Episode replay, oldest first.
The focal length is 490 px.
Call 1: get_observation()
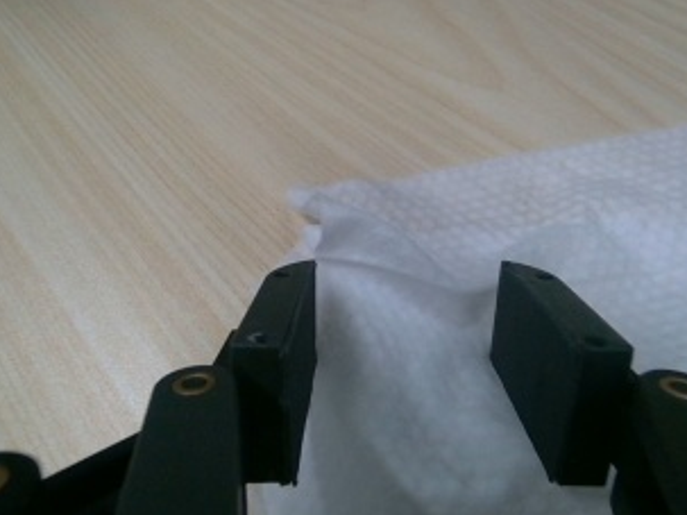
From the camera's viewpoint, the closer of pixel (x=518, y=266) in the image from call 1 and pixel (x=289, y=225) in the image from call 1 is pixel (x=518, y=266) in the image from call 1.
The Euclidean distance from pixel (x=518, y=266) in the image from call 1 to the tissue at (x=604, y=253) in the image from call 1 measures 4.2 centimeters.
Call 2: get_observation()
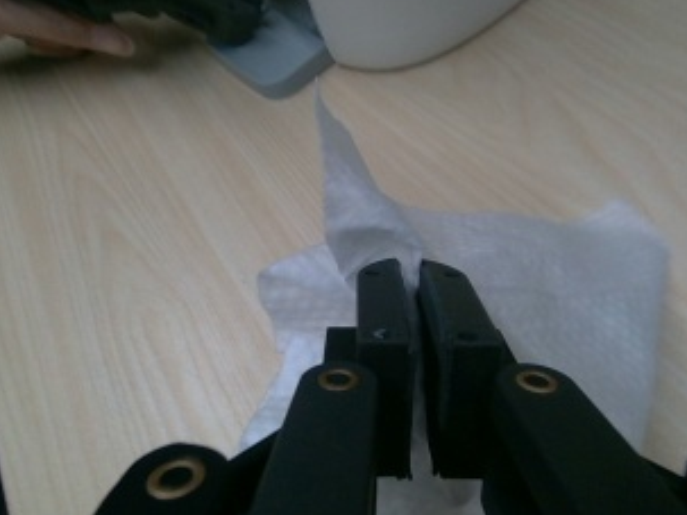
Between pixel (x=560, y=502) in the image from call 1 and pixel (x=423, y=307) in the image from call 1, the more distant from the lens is pixel (x=423, y=307) in the image from call 1.
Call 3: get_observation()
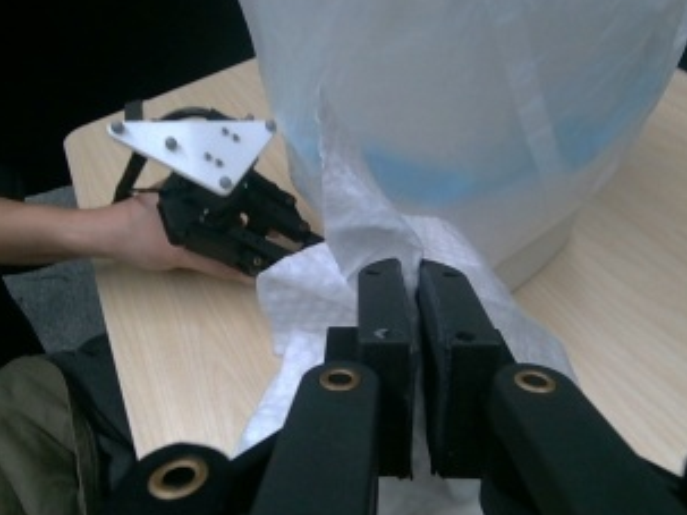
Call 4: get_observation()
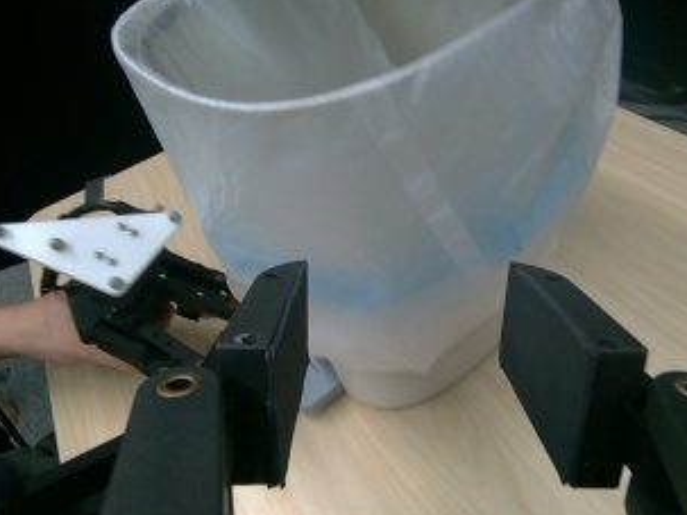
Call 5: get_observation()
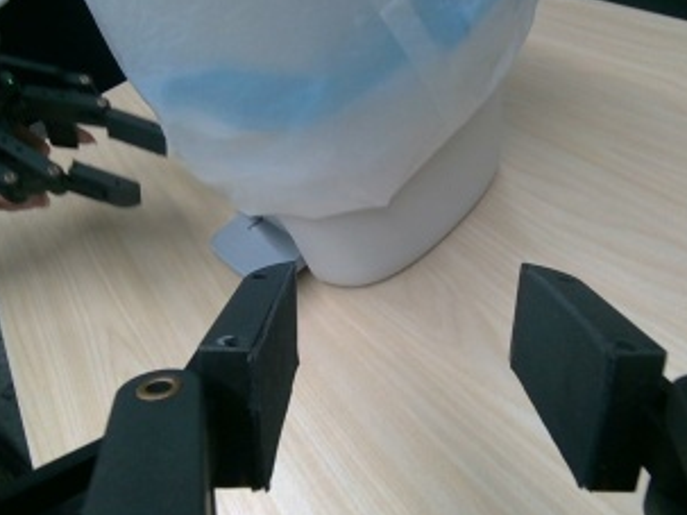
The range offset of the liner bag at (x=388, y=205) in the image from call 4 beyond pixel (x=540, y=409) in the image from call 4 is 9.3 centimeters.
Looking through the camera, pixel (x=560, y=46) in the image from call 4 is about 17.7 centimeters away.
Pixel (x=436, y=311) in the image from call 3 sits 8.5 centimeters from the camera.
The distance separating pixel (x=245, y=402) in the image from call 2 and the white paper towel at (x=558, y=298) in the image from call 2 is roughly 10.9 centimeters.
